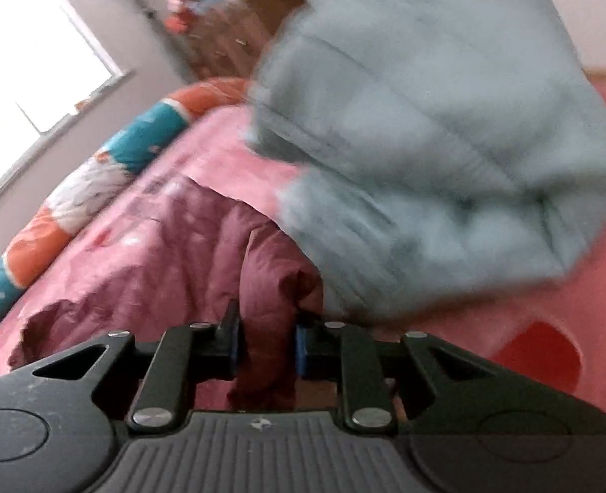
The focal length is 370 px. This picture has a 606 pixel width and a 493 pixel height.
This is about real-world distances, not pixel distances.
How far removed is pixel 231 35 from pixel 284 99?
167.2 centimetres

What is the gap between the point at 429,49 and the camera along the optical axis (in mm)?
150

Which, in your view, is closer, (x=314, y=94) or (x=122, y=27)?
(x=314, y=94)

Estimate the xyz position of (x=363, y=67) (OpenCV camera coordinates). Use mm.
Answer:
(28, -80, 157)

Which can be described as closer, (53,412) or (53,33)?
(53,412)

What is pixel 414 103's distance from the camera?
0.148 meters

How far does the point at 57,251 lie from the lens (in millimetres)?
925

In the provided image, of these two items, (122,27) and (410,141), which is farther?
(122,27)

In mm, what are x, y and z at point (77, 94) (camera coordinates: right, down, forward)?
(-1407, -956, 1936)

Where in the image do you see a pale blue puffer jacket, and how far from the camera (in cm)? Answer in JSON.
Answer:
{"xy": [436, 141], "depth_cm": 14.7}

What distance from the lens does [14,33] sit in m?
1.594

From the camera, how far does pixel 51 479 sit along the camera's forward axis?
0.039 metres

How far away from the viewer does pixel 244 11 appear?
1329 mm

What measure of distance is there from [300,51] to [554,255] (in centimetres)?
15.1

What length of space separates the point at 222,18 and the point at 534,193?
5.650 ft

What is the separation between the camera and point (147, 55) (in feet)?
6.459

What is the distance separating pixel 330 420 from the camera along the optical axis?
6.2cm

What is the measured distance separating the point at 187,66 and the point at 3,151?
1.314m
